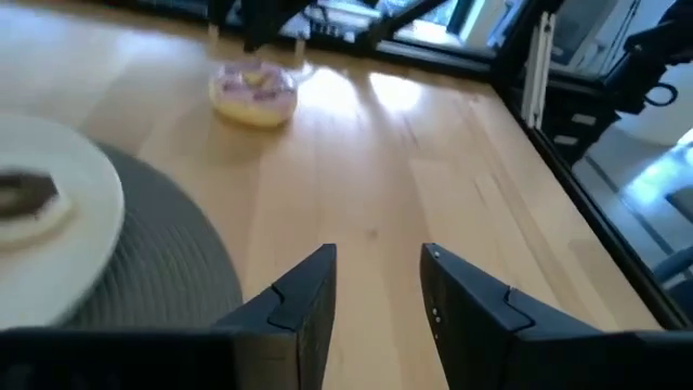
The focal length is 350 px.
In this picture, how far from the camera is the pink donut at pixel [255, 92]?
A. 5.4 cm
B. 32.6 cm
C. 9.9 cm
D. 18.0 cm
B
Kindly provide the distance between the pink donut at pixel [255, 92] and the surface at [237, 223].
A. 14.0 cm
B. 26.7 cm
A
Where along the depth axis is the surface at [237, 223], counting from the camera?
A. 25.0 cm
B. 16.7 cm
A
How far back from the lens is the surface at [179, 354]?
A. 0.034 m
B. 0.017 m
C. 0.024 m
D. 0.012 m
A
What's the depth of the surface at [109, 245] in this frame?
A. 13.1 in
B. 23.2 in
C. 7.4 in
C
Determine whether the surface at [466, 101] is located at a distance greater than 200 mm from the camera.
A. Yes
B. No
A
